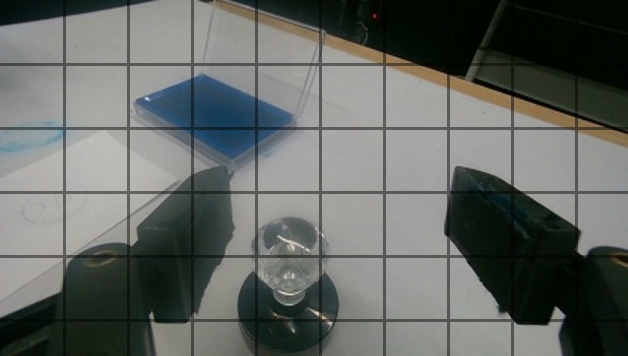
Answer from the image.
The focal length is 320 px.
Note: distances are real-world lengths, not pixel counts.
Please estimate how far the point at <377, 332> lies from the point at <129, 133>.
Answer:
10.6 in
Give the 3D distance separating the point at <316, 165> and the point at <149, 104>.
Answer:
6.8 in
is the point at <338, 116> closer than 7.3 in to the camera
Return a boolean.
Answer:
false
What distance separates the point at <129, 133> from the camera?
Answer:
11.6 in
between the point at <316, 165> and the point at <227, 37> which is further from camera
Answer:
the point at <227, 37>
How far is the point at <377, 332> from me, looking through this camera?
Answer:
7.1 in
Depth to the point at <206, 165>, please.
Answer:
10.8 in
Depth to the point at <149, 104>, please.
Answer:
12.2 in
